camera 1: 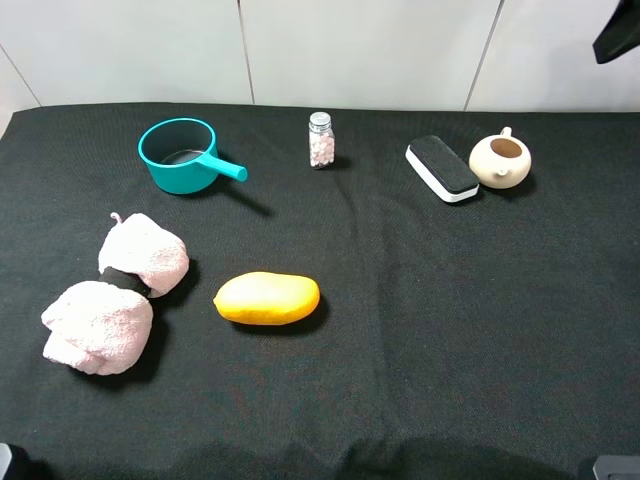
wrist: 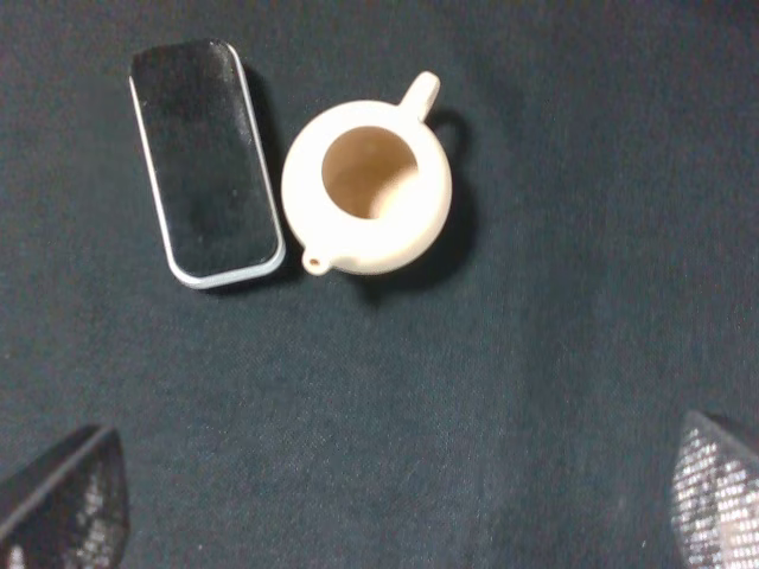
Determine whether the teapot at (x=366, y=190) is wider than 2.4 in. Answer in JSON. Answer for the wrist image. {"answer": true}
